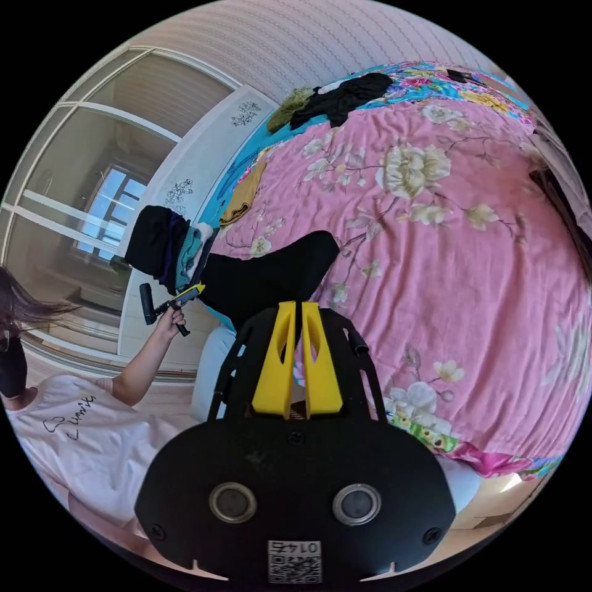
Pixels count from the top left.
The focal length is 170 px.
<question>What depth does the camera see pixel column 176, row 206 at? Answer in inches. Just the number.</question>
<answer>40.1</answer>
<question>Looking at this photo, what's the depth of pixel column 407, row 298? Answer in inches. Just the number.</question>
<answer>9.1</answer>
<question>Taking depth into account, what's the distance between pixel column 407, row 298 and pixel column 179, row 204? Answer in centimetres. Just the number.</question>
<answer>153.4</answer>
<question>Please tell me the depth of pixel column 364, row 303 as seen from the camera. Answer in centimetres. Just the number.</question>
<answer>27.5</answer>
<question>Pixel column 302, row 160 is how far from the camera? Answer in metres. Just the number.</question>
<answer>0.510</answer>
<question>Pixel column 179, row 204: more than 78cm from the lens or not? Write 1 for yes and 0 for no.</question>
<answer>1</answer>
